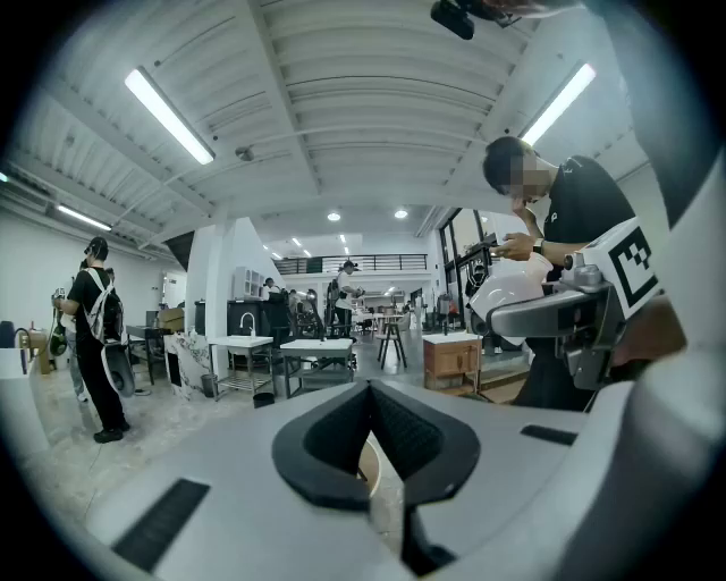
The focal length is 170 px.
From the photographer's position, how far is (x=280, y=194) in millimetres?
2089

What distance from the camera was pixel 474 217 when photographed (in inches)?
174.78

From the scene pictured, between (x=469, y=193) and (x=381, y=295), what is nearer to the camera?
(x=469, y=193)

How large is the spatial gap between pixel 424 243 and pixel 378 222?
2.059m

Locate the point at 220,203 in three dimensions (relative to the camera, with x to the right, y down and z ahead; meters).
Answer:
(-2.343, -1.421, 2.111)

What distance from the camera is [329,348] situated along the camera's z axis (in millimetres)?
1564

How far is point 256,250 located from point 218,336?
307.9cm

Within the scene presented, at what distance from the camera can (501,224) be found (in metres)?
3.079

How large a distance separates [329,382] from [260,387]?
879mm

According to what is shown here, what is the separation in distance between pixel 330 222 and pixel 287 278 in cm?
282.9

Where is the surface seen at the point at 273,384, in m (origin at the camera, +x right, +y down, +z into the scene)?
(-1.158, 1.199, 1.875)

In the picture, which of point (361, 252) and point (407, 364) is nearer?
point (407, 364)

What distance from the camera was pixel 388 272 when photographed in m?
6.276

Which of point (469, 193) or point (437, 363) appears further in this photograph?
point (469, 193)

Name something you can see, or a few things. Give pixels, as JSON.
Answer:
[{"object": "held container", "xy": [512, 292]}]

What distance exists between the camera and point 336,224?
6.134 metres

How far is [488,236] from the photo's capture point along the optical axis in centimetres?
386.6

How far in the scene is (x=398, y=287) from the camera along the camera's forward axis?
259.24 inches
